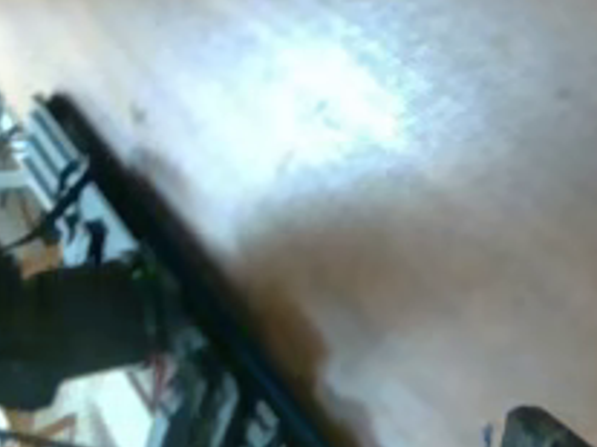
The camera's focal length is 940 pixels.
Question: how about pixel <422, 41>, is it farther than 20 inches from the camera
True or false?
Answer: false

Question: Checking: how far is pixel <298, 405> from my camera right now, in inches?
Answer: 19.2 inches

Question: Pixel <558, 376> is it farther from camera than pixel <134, 312>? True or false?
Answer: false

Question: If I'm looking through this camera, how far away is pixel <56, 4>, in inches?
Answer: 25.9 inches

